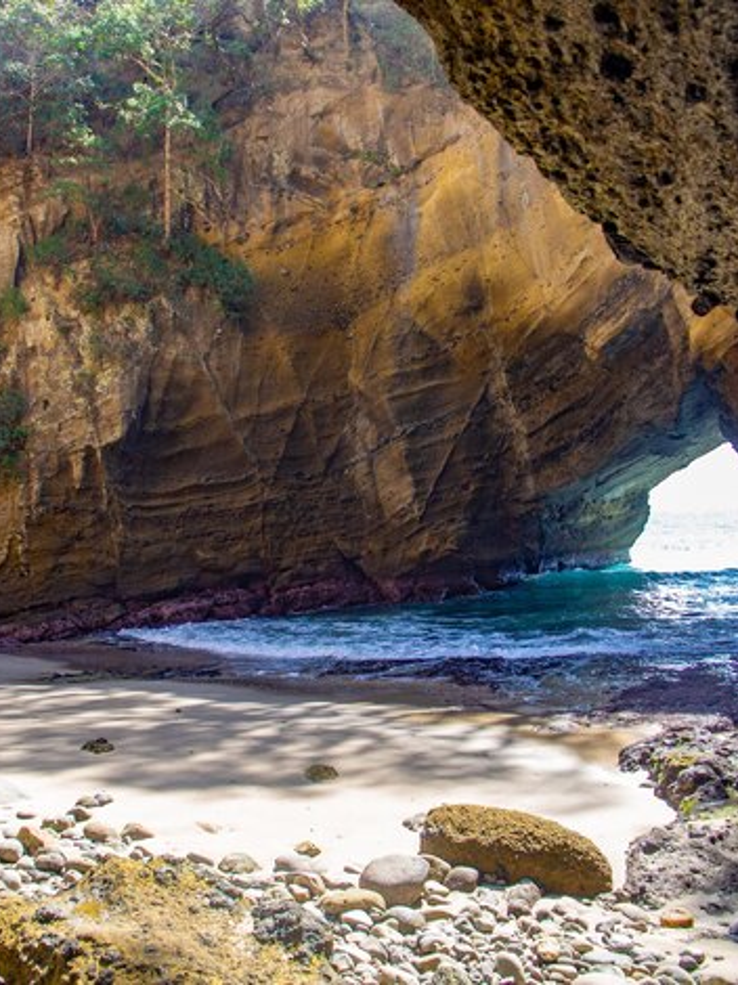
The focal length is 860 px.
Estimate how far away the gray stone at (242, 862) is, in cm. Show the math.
Endpoints: (218, 864), (261, 867)
True size ≈ 15.0 cm
Size in the image = √((261 − 218)² + (867 − 864)²) = 43 px
Depth = focal length × true size / size in the image = 860 × 15.0 / 43 = 300.0 cm
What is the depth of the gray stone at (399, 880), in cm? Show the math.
Endpoints: (359, 878), (428, 878)
True size ≈ 23.5 cm
Size in the image = 428 − 359 = 69 px
Depth = focal length × true size / size in the image = 860 × 23.5 / 69 = 292.9 cm
